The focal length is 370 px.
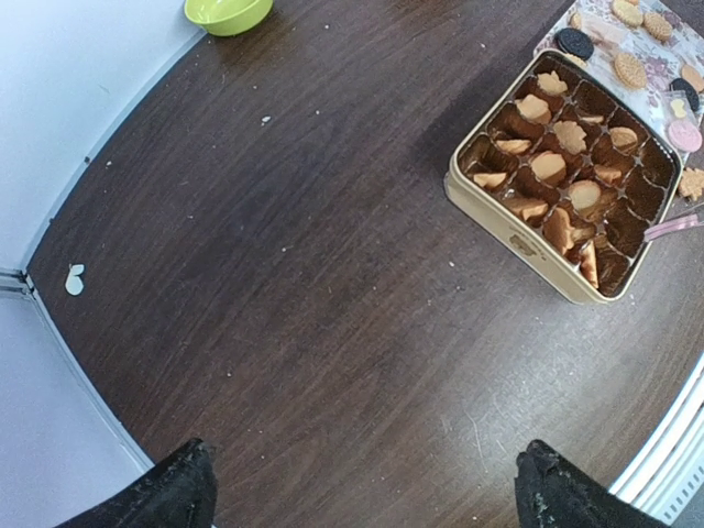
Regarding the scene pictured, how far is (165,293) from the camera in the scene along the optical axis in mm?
343

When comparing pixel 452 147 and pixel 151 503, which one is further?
pixel 452 147

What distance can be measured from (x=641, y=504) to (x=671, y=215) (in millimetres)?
320

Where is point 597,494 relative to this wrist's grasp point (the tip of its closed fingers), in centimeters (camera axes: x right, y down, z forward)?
(5.0, -0.5, -3.3)

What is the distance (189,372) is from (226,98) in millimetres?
296

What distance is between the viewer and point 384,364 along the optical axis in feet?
1.040

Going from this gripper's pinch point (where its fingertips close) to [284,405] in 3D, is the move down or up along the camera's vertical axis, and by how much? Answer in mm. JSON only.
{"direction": "down", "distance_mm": 66}

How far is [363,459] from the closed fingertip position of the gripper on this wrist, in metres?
0.244

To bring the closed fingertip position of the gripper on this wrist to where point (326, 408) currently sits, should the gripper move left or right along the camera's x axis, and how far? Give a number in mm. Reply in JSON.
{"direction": "left", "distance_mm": 33}

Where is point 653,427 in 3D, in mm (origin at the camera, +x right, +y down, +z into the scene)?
(306, 159, 283)

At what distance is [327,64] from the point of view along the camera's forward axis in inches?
13.97

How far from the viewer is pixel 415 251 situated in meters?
0.325

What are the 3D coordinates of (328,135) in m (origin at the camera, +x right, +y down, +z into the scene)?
(-0.033, -0.137, 0.345)

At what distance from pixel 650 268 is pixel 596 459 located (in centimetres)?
20.0

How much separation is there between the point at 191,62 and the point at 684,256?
0.619 m

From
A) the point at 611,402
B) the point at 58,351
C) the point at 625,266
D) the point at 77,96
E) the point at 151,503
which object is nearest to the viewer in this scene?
the point at 151,503

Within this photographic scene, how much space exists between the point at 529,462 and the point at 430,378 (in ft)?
0.758

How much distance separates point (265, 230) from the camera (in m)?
0.340

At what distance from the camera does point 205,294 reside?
1.112 feet

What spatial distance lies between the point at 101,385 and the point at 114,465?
9.6 cm

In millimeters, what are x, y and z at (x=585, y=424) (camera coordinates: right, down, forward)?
(215, 143, 293)

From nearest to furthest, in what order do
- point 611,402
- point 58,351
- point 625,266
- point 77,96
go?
point 625,266 < point 611,402 < point 77,96 < point 58,351

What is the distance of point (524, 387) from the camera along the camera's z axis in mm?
303

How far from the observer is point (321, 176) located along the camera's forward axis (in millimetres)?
341

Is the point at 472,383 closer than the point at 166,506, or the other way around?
the point at 166,506

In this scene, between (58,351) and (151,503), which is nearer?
(151,503)

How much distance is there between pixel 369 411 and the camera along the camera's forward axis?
0.314 metres
